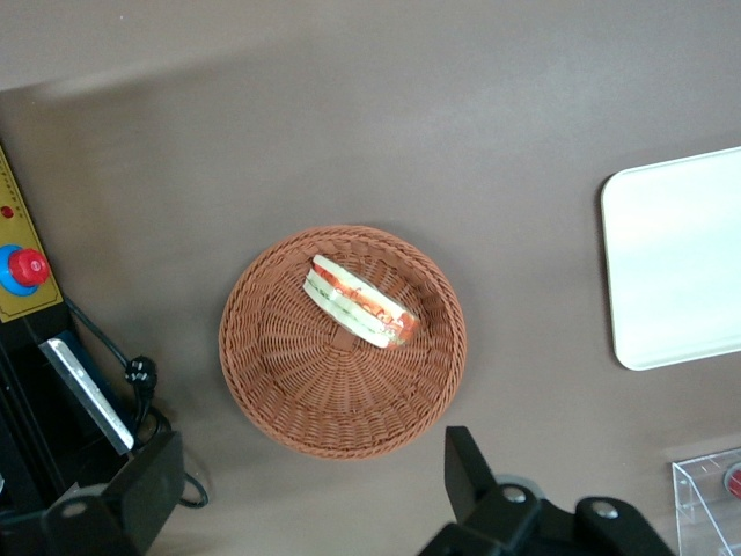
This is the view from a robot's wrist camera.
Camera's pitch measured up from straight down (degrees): 11
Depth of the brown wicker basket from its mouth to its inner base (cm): 4
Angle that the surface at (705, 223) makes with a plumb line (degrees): 90
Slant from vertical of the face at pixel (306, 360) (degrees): 88
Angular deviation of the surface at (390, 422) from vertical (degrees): 39
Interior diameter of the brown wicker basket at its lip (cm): 27
